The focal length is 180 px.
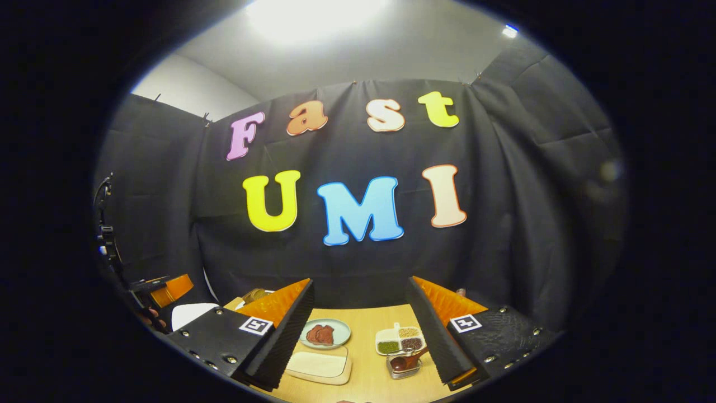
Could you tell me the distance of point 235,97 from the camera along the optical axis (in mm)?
1486

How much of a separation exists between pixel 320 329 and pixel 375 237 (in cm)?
48.6

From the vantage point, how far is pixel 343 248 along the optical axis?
73.8 centimetres

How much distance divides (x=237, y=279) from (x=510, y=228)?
1397 millimetres

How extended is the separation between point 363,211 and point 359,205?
0.03m

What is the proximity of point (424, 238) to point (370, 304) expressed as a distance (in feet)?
1.37

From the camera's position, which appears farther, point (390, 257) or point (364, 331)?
point (390, 257)

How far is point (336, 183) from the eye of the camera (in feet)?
2.52

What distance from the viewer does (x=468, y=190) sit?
0.72 metres

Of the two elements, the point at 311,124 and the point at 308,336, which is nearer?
the point at 308,336

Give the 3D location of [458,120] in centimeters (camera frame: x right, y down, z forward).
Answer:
(54.3, -52.5, 77.4)

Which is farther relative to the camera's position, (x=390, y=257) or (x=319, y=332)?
(x=390, y=257)

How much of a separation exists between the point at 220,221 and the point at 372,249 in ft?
2.65

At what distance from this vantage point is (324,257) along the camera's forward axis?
0.74 m

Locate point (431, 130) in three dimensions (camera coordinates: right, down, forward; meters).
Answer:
(0.364, -0.425, 0.784)

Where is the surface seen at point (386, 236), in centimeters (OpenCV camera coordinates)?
(11.3, 15.0, 73.4)

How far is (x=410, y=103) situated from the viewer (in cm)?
81.4

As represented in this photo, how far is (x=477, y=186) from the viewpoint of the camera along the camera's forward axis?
711 millimetres

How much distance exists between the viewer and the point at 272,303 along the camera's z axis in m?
0.09

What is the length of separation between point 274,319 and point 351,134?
2.793ft

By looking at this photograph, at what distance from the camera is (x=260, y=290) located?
1.688ft
